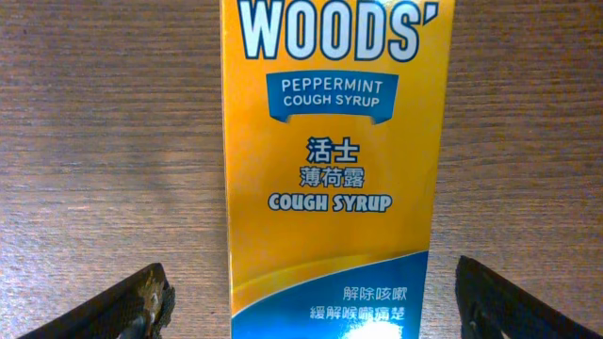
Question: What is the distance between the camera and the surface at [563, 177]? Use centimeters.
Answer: I'd say 12 cm.

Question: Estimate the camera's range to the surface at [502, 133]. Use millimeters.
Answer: Depth: 120 mm.

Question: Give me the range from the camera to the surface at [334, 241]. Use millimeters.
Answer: Somewhere near 81 mm.

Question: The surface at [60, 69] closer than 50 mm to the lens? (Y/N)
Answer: N

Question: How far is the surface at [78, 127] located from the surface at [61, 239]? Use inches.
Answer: The distance is about 2 in.

